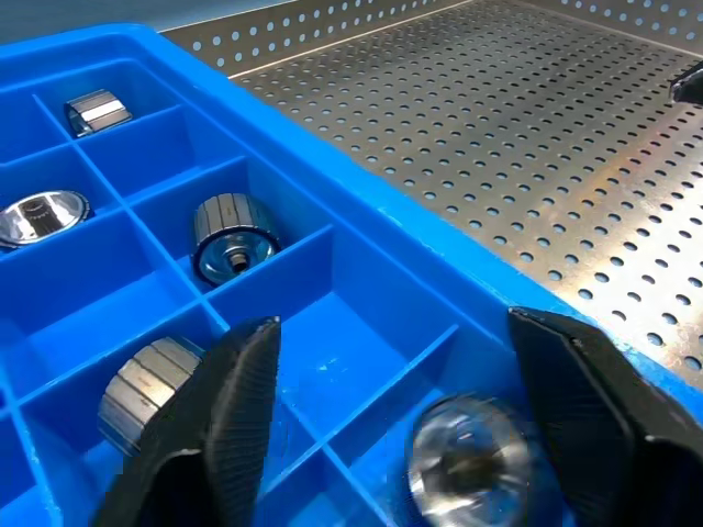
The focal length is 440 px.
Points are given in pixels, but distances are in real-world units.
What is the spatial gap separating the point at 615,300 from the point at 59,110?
285mm

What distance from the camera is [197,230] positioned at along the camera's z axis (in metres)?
0.162

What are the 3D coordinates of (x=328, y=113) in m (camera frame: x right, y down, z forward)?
(-0.016, -0.104, 0.295)

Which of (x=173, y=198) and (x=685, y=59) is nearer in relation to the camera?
(x=173, y=198)

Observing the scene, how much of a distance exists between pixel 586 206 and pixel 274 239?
0.573ft

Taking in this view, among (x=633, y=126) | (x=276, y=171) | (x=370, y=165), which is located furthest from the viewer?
(x=633, y=126)

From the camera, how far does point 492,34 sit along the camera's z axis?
404mm

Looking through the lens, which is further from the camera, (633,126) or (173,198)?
(633,126)

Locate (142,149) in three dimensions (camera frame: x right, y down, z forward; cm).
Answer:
(-10.1, -5.6, 20.6)

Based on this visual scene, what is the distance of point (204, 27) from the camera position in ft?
0.995

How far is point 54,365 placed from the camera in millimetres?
150

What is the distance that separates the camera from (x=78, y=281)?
0.161 m

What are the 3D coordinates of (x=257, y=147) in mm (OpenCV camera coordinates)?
(-37, -47, 171)

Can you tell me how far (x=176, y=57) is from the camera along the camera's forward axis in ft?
0.688

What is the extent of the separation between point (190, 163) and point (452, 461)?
19.3 cm

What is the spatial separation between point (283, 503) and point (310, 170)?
0.102 metres

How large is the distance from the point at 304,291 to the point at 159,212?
0.065 metres

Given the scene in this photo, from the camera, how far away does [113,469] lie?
12.5 cm

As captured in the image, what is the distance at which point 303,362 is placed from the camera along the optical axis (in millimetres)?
155

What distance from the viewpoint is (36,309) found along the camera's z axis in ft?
0.508

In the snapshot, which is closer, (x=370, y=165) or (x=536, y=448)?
(x=536, y=448)

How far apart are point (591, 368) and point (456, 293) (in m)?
0.050

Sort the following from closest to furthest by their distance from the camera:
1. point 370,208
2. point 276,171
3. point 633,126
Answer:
point 370,208 → point 276,171 → point 633,126
